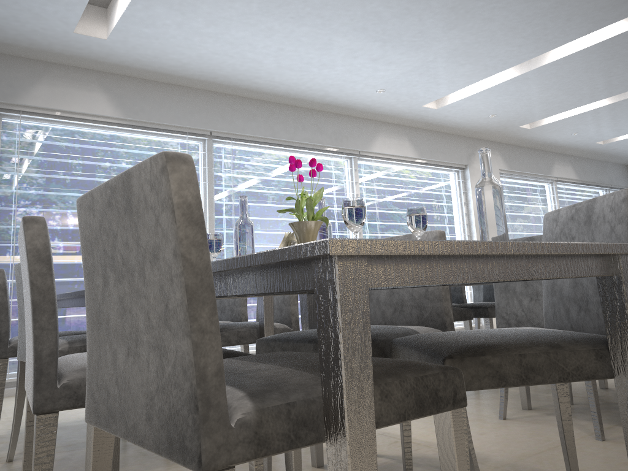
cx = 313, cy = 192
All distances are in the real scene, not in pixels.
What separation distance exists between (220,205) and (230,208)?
11 centimetres

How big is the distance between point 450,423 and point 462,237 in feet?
20.7

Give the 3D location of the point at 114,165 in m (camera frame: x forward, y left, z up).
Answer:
(4.60, 1.69, 0.23)

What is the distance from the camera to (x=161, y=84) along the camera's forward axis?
4804 mm

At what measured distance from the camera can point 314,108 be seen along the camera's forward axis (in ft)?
18.7

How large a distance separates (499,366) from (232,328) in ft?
4.86

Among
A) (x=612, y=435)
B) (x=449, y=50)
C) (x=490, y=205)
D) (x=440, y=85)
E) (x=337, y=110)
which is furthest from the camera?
(x=337, y=110)

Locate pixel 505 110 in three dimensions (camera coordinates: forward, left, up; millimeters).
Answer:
(6106, -2158, 932)

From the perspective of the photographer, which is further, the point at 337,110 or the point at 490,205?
the point at 337,110

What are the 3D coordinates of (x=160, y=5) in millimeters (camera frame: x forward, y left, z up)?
(3571, 1012, 1236)

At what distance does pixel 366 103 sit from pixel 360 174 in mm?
889

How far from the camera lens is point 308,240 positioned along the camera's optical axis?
131 cm

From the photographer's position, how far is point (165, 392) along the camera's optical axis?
0.68 m

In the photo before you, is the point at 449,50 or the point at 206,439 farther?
the point at 449,50

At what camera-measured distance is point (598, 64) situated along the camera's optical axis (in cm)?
495

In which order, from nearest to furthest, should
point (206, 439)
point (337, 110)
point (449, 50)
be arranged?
1. point (206, 439)
2. point (449, 50)
3. point (337, 110)

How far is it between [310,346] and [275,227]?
3875 mm

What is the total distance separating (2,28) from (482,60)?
3758mm

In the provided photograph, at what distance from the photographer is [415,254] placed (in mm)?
702

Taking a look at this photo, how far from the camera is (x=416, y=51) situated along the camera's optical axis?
14.7 feet

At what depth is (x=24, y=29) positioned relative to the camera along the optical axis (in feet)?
12.4

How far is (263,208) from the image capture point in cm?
535

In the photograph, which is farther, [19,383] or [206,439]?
[19,383]
